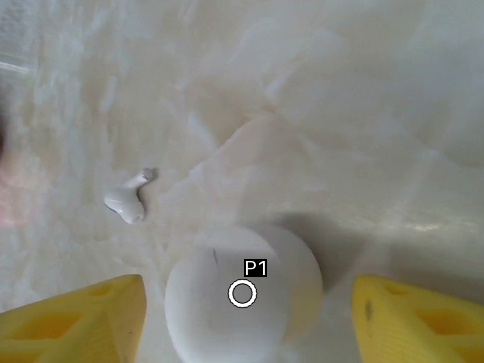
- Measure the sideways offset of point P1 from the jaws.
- 0.2cm to the left
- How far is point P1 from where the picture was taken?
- 9.1cm
